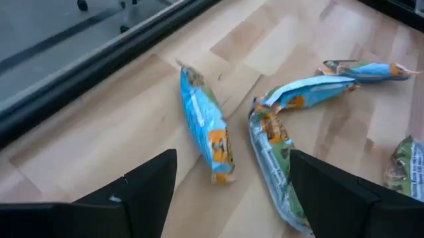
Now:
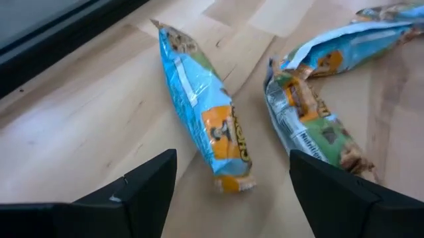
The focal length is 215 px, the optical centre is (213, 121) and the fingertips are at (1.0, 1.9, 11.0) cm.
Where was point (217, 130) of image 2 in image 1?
[216, 145]
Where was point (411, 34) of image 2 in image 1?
[353, 87]
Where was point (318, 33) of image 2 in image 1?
[291, 78]
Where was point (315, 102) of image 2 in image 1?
[279, 131]
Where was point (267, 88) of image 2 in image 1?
[250, 118]
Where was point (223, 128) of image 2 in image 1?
[220, 144]
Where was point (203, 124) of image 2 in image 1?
[208, 140]
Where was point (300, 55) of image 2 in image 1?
[274, 97]
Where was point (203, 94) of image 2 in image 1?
[209, 119]
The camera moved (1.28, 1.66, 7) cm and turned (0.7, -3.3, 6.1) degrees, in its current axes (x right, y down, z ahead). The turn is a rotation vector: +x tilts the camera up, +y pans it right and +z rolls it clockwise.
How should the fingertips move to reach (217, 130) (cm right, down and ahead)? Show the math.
In image 1: (216, 145)
Lens distortion: small
Corrected for the turn = (216, 145) rotated by (-0.7, 3.3, -6.1) degrees = (231, 147)
Parallax in y = 147 - 130 = 17 px
Pixels from centre = 147 - 121 = 26 px
Depth = (focal length · move down - pixels from centre · move ahead) / parallax = (215 · 1.66 - 26 · 7) / 17 = (356.9 - 182) / 17 = 174.9 / 17 = 10.3 cm
Right of the camera = (x - centre x) · depth / focal length = (217 - 213) · 10.3 / 215 = 0.2 cm
Down from the camera = (y - centre y) · depth / focal length = (130 - 121) · 10.3 / 215 = 0.4 cm
Offset = (right, down, depth) - fingertips = (0.2, 0.4, 10.3) - (1.0, 1.9, 11.0) = (-0.8, -1.5, -0.7) cm
Between the fingers? maybe
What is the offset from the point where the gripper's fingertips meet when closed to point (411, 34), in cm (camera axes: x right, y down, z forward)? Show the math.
In image 1: (353, 87)
Lens distortion: small
Corrected for the turn = (353, 87) rotated by (-0.7, 3.3, -6.1) degrees = (366, 72)
Parallax in x = 366 - 411 = -45 px
Pixels from centre = 366 - 213 = 153 px
Depth = (focal length · move right - pixels from centre · move ahead) / parallax = (215 · 1.28 - 153 · 7) / (-45) = (275.2 - 1071) / (-45) = -795.8 / (-45) = 17.7 cm
Right of the camera = (x - centre x) · depth / focal length = (411 - 213) · 17.7 / 215 = 16.3 cm
Down from the camera = (y - centre y) · depth / focal length = (34 - 121) · 17.7 / 215 = -7.2 cm
Offset = (right, down, depth) - fingertips = (16.3, -7.2, 17.7) - (1.0, 1.9, 11.0) = (15.3, -9.1, 6.7) cm
Between the fingers? no
